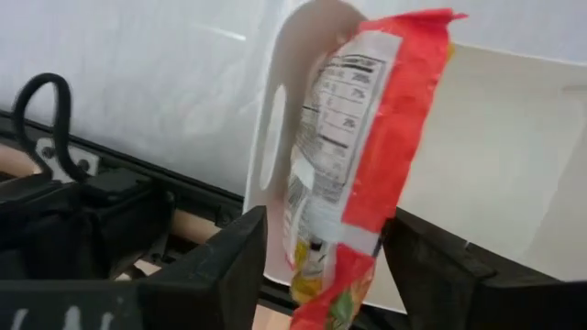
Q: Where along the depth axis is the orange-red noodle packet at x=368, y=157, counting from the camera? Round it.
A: 3 in
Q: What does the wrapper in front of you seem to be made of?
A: It seems to be made of thin, flexible plastic film.
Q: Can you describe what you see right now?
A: I see a crinkled red and white food packet between dark gripper fingers, over a smooth white bin or tray with an oblong slot in it.
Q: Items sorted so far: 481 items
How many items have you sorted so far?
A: 481 items
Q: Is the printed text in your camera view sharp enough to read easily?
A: No, the image is somewhat blurry and most of the small print is hard to read.
